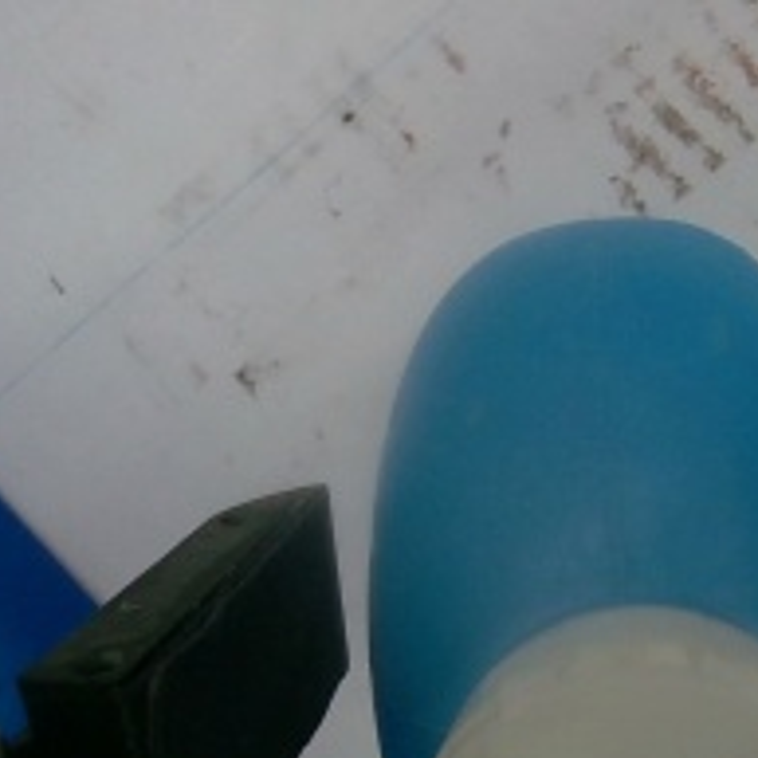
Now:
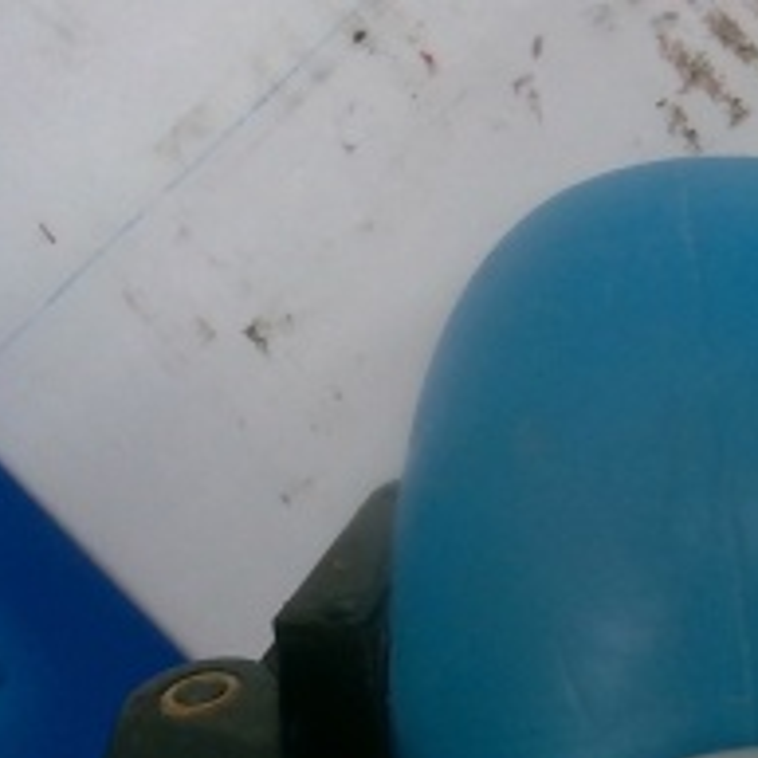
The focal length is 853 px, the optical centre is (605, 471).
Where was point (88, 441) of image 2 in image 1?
[84, 475]
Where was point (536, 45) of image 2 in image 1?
[504, 127]
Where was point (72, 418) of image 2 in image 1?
[70, 453]
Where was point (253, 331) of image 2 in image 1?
[242, 375]
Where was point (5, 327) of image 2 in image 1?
[12, 370]
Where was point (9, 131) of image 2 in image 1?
[28, 194]
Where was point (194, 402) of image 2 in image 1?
[185, 440]
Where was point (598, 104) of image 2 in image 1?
[558, 179]
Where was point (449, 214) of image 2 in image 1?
[424, 272]
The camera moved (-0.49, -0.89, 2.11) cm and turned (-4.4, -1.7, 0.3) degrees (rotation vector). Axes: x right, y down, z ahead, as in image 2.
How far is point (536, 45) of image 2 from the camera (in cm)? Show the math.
Same point in image 1: (504, 127)
Lens distortion: small
Corrected for the turn = (504, 127) rotated by (4.4, 1.7, -0.3) degrees = (524, 50)
Disparity in x = 524 - 536 = -12 px
Pixels from centre = 524 - 605 = -81 px
Depth = (focal length × move right - pixels from centre × move ahead) / disparity = (853 × (-0.49) - (-81) × 2.11) / (-12) = (-417.97 - (-170.91)) / (-12) = -247.06 / (-12) = 20.6 cm
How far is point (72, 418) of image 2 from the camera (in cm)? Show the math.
Same point in image 1: (70, 453)
Lens distortion: small
Corrected for the turn = (70, 453) rotated by (4.4, 1.7, -0.3) degrees = (102, 391)
Disparity in x = 102 - 72 = 30 px
Pixels from centre = 102 - 605 = -503 px
Depth = (focal length × move right - pixels from centre × move ahead) / disparity = (853 × (-0.49) - (-503) × 2.11) / 30 = (-417.97 - (-1061.33)) / 30 = 643.36 / 30 = 21.4 cm
